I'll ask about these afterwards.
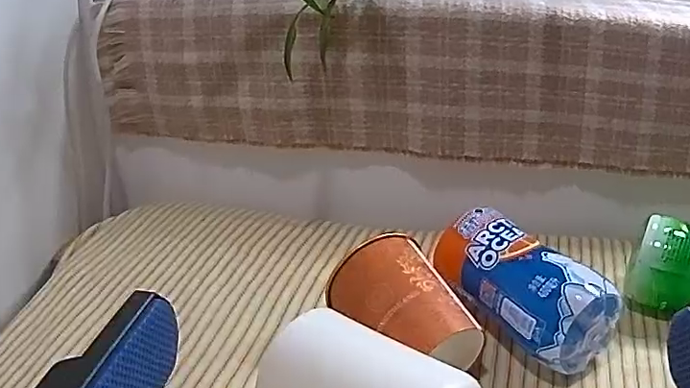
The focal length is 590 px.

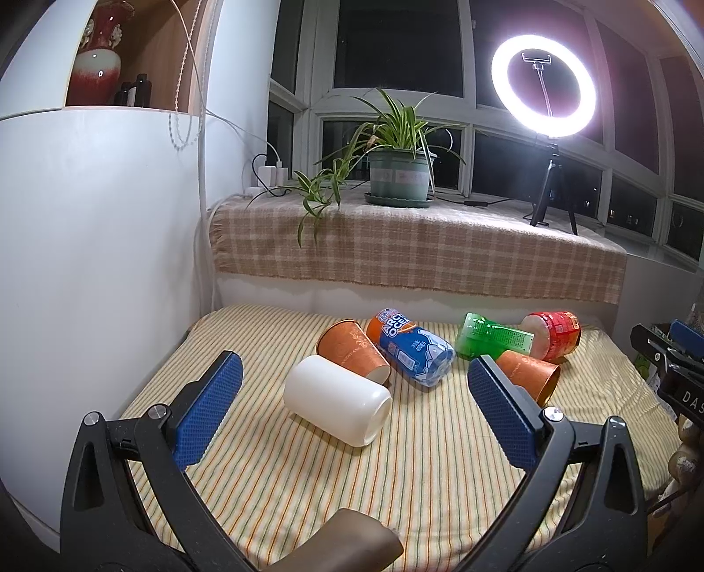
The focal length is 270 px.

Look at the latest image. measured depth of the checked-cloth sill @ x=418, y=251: 458 millimetres.
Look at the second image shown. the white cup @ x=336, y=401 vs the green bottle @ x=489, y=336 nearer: The white cup.
